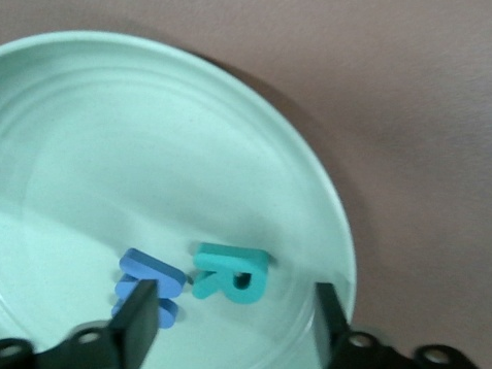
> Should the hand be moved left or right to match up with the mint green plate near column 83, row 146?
left
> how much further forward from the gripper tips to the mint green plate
1.9 centimetres
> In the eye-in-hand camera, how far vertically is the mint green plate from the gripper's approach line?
up by 6.7 centimetres
